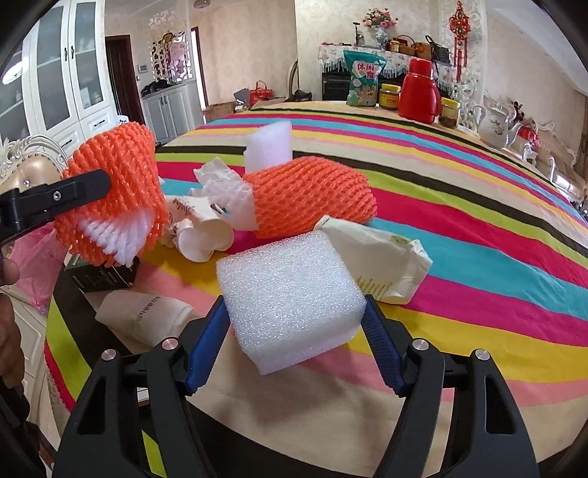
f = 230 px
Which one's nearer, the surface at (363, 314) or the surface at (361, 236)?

surface at (363, 314)

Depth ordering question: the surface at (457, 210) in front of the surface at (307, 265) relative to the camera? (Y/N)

N.

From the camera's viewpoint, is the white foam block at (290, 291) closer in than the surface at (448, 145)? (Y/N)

Y.

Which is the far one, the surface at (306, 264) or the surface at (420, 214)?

surface at (420, 214)

